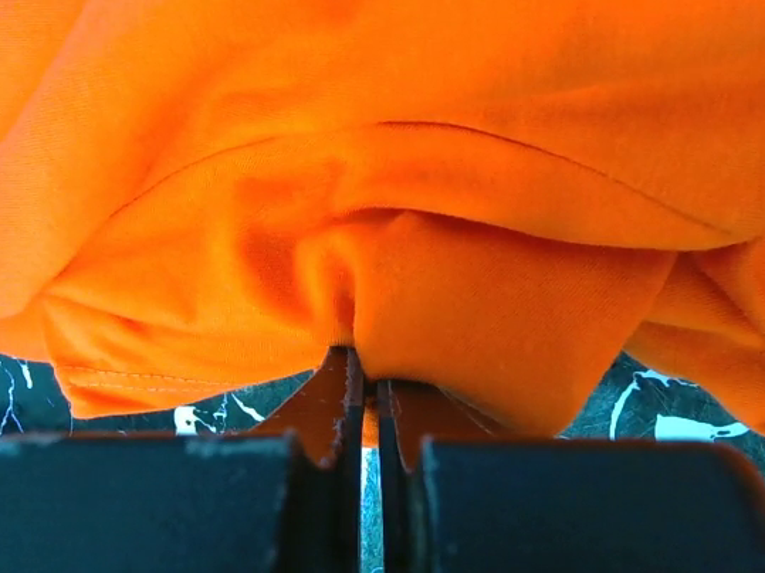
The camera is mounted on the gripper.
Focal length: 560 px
If you want to line up with the orange cloth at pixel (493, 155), is it a left or a right move?
Answer: right
What depth does the camera see the orange cloth at, in centimetres?
Answer: 10.4
